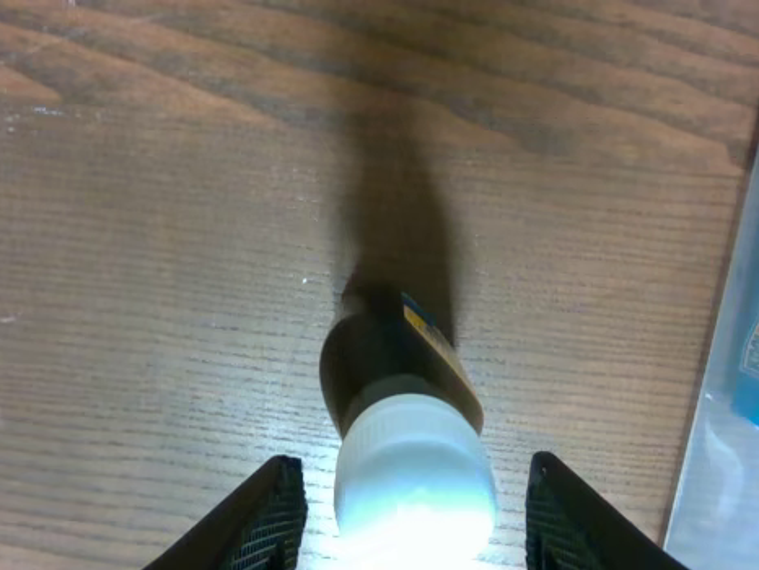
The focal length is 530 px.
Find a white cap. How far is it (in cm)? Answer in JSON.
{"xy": [414, 471], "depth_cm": 9.1}
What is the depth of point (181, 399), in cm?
20.4
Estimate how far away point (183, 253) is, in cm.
19.3
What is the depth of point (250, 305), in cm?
19.8
